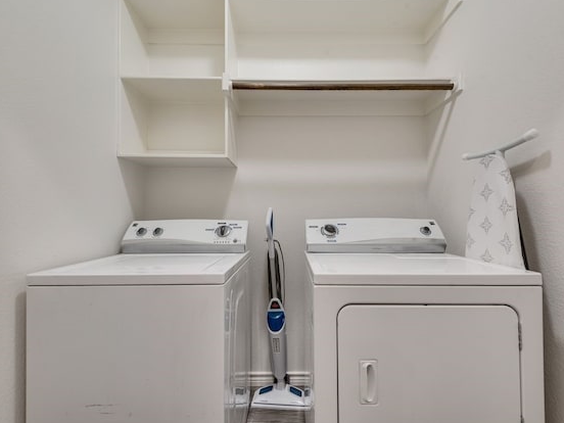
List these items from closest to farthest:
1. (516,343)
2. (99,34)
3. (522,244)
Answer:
(516,343)
(522,244)
(99,34)

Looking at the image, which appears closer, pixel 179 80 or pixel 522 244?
pixel 522 244

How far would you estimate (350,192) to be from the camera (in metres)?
1.87

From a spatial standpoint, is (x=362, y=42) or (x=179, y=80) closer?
(x=179, y=80)

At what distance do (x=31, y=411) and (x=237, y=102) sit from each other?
161 centimetres

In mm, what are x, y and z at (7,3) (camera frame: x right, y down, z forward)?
(-829, -628, 911)

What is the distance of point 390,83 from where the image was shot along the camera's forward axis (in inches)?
59.4

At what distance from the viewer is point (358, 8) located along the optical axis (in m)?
1.65

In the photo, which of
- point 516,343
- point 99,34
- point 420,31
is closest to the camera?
point 516,343

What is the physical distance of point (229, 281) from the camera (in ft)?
3.21

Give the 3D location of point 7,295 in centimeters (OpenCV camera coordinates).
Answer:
(-82, 25, 89)

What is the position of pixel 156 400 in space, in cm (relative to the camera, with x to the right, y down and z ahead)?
(-36, 54, 85)

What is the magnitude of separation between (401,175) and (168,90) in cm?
150

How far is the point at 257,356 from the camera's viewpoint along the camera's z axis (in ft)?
5.99

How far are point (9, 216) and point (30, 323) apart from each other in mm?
329

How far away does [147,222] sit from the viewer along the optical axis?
1.64 meters

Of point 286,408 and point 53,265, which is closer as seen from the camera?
point 53,265

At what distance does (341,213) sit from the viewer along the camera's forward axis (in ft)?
6.12

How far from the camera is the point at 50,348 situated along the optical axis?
2.85 feet

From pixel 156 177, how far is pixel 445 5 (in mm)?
1951

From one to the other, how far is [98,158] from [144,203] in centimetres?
55

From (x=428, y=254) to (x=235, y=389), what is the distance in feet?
3.49

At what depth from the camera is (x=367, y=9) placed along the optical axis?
1.66m
